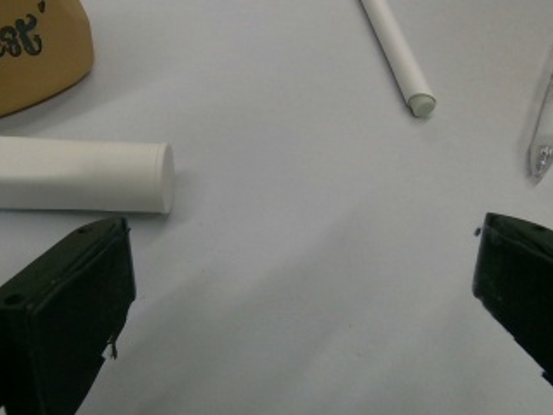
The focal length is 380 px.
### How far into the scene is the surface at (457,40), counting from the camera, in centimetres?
22.9 cm

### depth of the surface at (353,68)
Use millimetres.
201 mm

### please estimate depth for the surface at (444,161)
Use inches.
6.8 in

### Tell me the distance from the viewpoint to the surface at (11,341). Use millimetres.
55 mm

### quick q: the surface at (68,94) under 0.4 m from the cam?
yes

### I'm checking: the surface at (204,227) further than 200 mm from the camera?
no

